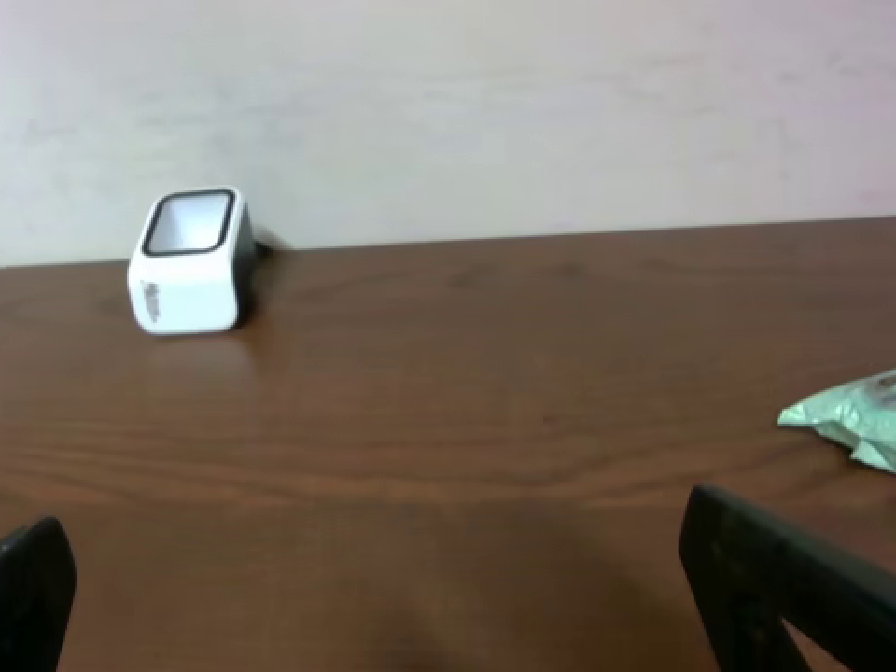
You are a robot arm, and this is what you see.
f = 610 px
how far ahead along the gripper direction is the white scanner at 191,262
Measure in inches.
Looks like 15.0 in.
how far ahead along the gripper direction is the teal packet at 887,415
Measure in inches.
Looks like 7.1 in.
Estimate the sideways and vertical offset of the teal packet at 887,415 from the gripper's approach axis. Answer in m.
In the tool frame, pointing the fingers straight at the teal packet at 887,415 calls for a shift of 0.258 m right and 0.087 m down.
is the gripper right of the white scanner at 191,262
yep
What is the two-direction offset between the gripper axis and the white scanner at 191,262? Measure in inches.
It's 5.3 in left and 3.0 in down in the gripper's frame.
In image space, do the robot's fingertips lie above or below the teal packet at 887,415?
In the photo, the robot's fingertips are below the teal packet at 887,415.
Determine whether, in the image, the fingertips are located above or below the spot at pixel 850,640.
The fingertips appear above the spot at pixel 850,640 in the image.
